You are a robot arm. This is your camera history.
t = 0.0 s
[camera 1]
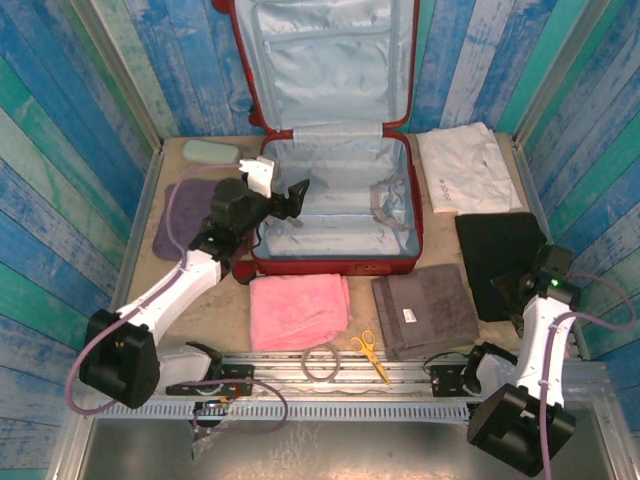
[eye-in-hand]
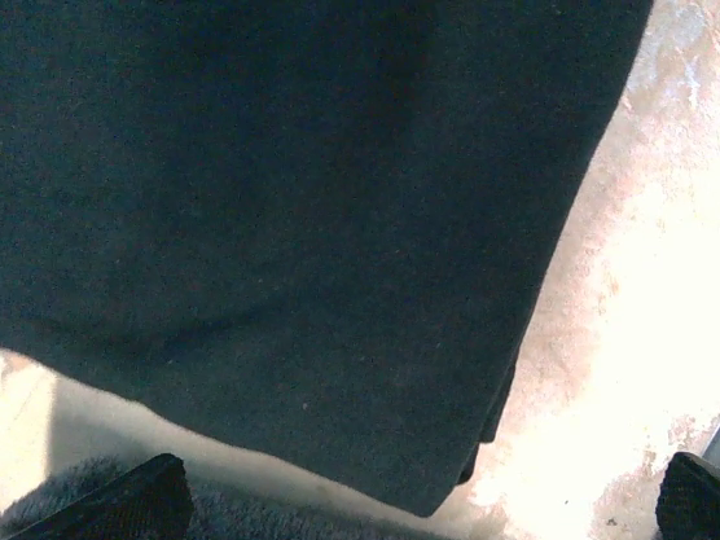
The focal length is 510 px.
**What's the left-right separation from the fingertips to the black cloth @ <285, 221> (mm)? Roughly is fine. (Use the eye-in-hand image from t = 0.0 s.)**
Just about 44 millimeters left.

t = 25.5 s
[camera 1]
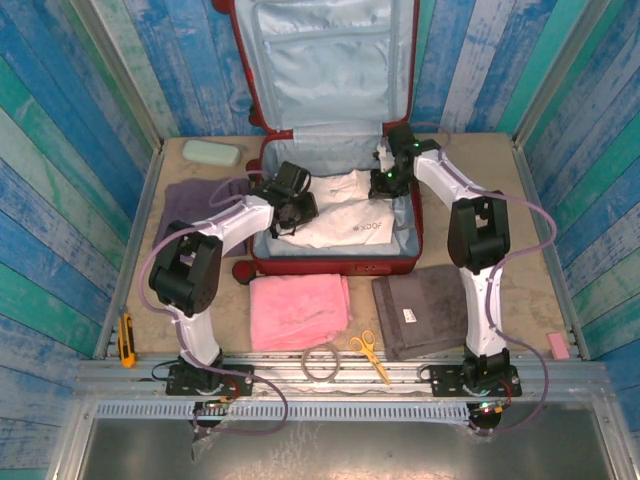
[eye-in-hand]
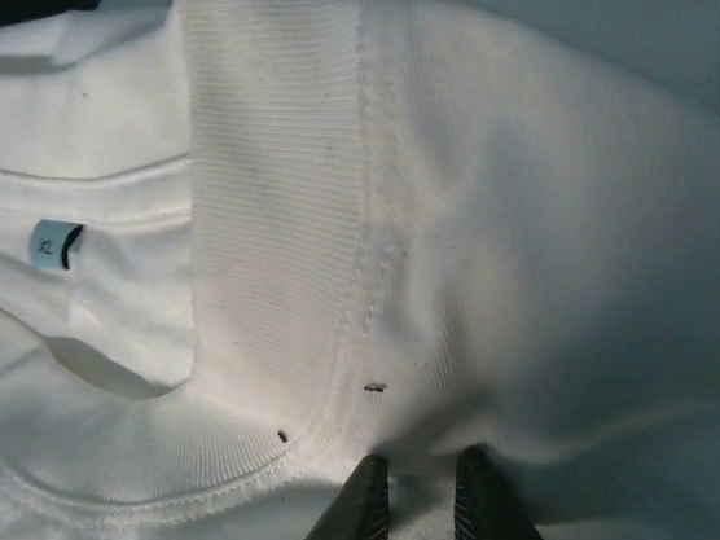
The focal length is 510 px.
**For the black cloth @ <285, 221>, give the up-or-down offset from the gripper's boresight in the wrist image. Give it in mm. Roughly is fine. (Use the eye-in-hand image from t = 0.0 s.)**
Estimate: 23 millimeters up.

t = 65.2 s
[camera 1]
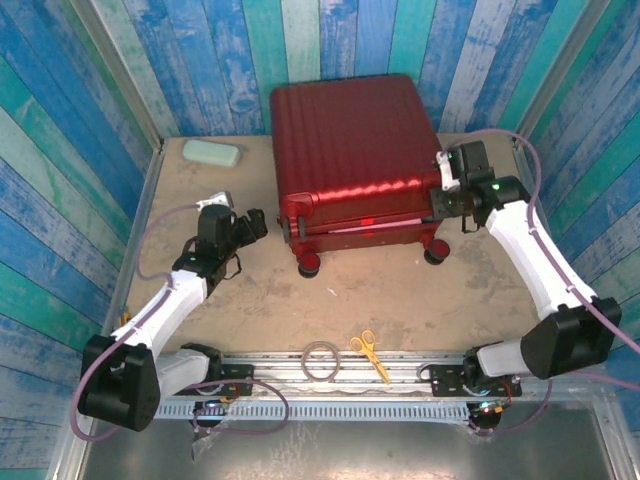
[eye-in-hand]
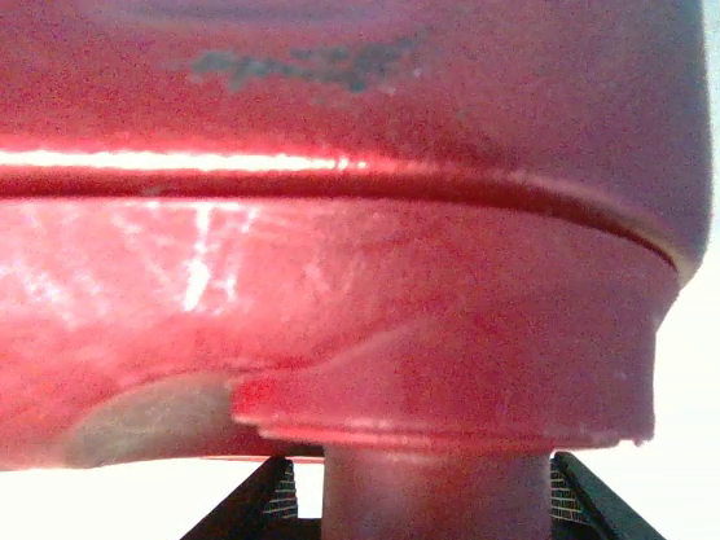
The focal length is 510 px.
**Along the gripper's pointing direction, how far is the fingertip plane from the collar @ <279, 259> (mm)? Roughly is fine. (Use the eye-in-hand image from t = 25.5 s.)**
That'd be 5 millimeters.

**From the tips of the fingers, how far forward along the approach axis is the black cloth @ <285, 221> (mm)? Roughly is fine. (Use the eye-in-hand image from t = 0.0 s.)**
Roughly 85 millimeters.

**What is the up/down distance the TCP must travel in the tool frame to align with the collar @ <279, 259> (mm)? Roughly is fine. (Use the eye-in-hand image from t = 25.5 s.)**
About 43 millimeters up.

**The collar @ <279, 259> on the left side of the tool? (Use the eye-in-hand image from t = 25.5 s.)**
Yes

